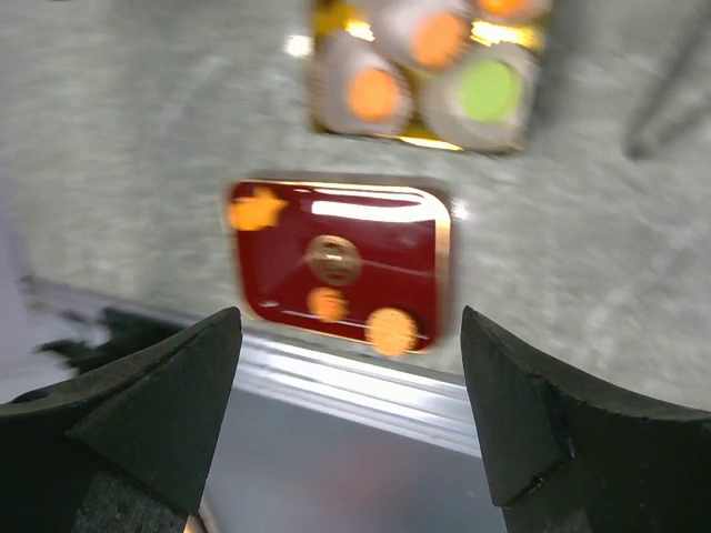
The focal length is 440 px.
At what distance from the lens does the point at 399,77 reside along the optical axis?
1.125ft

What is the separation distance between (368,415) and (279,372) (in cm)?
12.7

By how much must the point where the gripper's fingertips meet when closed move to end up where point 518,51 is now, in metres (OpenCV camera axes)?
(0.113, -0.167, 0.153)

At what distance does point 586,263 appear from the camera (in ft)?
1.177

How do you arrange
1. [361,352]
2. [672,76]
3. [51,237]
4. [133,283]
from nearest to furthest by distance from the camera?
[672,76] → [361,352] → [133,283] → [51,237]

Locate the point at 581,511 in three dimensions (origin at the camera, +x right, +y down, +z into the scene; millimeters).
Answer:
(35, 40, 69)

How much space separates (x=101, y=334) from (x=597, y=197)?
0.705 m

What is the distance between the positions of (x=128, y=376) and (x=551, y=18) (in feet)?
1.130

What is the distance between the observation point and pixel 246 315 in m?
0.549

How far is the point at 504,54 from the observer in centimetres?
30.8

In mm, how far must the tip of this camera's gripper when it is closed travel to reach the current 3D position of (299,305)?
358

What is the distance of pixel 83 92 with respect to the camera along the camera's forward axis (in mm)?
522

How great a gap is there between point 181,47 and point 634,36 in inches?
15.89

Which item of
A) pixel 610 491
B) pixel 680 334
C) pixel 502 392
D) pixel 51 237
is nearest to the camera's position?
pixel 610 491

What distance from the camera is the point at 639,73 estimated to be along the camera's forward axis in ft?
0.977

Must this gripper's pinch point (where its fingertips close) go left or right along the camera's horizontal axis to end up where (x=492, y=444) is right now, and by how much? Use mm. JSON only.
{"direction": "right", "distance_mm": 38}

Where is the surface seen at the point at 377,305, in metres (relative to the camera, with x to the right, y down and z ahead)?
(0.014, 0.043, 0.454)

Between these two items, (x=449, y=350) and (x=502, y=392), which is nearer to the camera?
(x=502, y=392)

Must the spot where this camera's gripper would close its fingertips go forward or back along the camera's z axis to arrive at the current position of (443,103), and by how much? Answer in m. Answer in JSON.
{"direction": "forward", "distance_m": 0.191}

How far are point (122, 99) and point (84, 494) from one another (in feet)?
1.775

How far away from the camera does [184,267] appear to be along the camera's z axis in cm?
56.2

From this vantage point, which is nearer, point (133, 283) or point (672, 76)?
point (672, 76)

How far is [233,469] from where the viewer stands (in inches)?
26.91

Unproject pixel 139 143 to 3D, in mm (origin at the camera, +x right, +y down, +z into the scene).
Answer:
(-267, -143, 515)

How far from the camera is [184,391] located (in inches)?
4.12

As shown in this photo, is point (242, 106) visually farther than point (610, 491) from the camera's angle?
Yes

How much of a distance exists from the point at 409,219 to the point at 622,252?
177 millimetres
